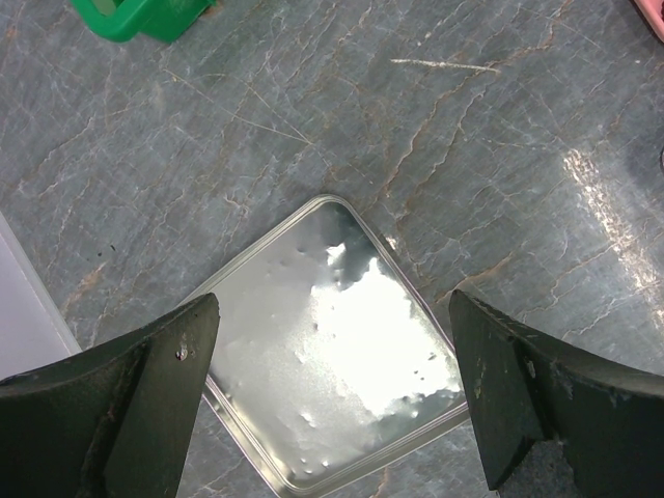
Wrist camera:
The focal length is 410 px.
closer to camera (pixel (112, 477) vs pixel (285, 54)): Pixel (112, 477).
pixel (47, 45) observed depth: 32.3cm.
closer one (pixel (67, 406), pixel (371, 354)): Pixel (67, 406).
